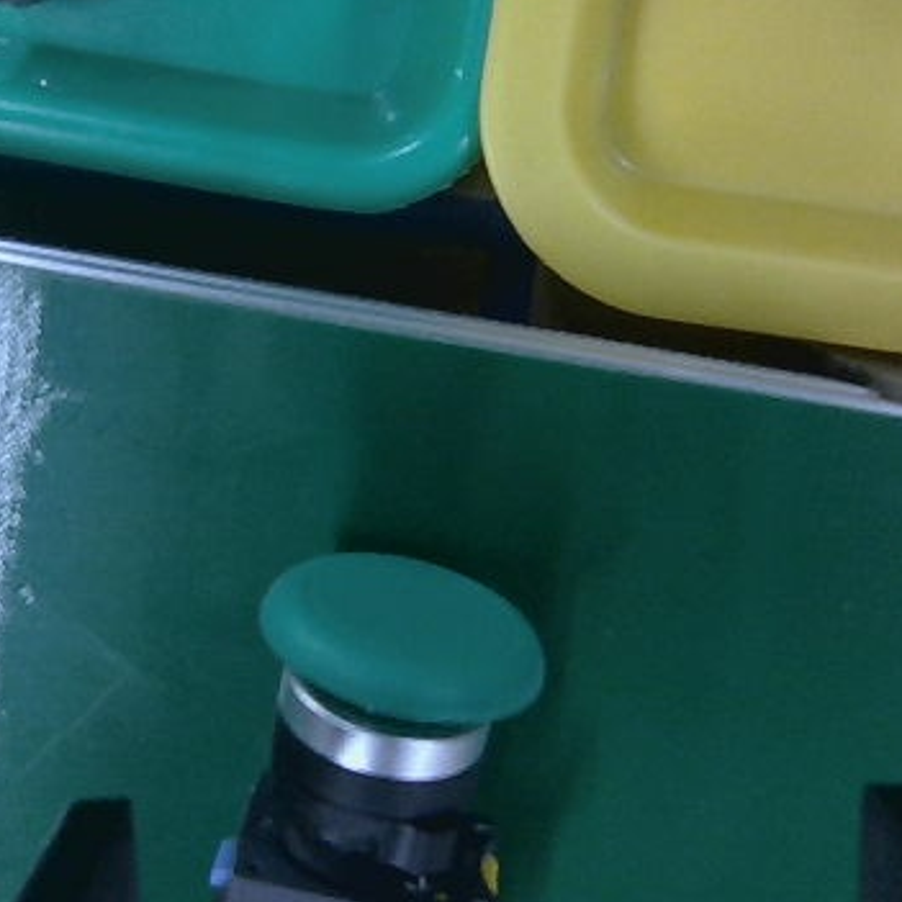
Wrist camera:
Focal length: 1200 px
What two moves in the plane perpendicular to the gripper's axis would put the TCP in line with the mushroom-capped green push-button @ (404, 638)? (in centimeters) left: 1.1 cm / up: 2.3 cm
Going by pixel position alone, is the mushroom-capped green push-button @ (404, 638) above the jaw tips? yes
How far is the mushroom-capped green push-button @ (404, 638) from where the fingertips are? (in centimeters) roughly 2.6 cm
